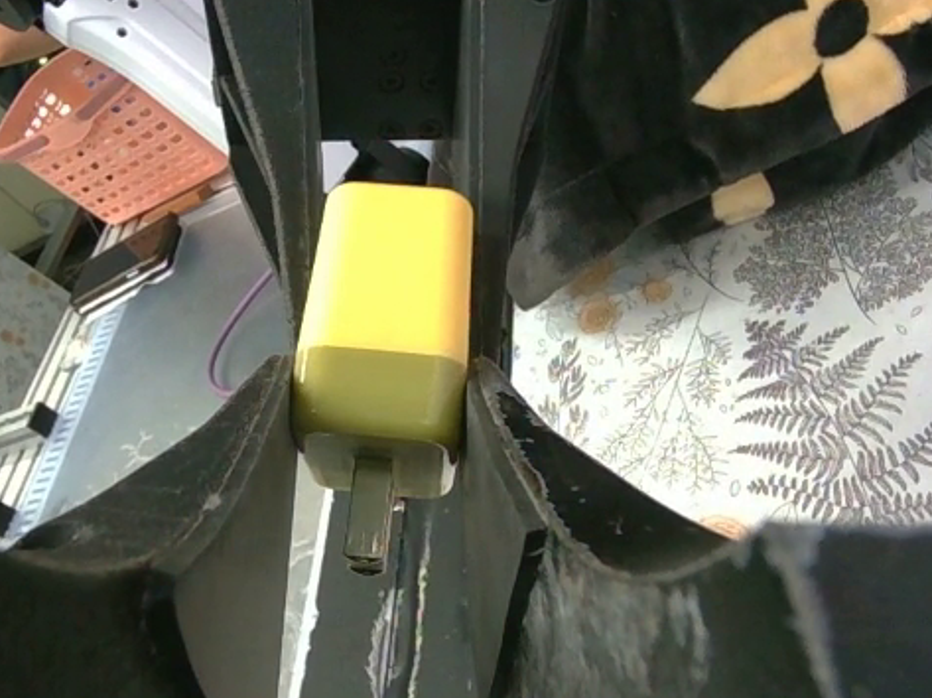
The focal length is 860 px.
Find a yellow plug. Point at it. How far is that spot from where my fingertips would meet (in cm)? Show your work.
Where the fingertips would meet: at (380, 369), depth ≈ 14.9 cm
Yellow plug: at (385, 322), depth ≈ 13.1 cm
Forward = object depth - fingertip depth = 13.1 - 14.9 = -1.8 cm
Right of the fingertips ≈ 0.1 cm
Down from the fingertips ≈ -0.9 cm
Distance = √(forward² + right² + down²) = √((-1.8)² + 0.1² + (-0.9)²) = 2.0 cm
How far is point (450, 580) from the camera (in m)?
0.485
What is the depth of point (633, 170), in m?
0.461
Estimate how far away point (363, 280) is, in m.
0.135
